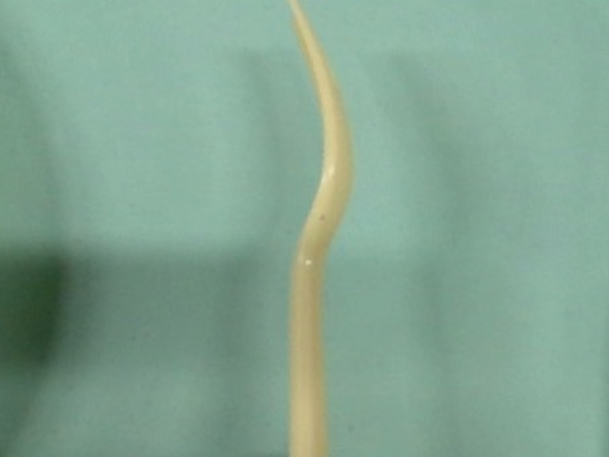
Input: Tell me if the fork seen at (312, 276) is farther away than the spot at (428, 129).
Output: no
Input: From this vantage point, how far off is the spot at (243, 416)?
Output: I'd say 19.5 centimetres.
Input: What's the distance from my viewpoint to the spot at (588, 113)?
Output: Somewhere near 18.2 centimetres.
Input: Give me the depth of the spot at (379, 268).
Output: That's 19.0 centimetres.
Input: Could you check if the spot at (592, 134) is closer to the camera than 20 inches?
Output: yes
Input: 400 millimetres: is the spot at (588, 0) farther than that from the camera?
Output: no
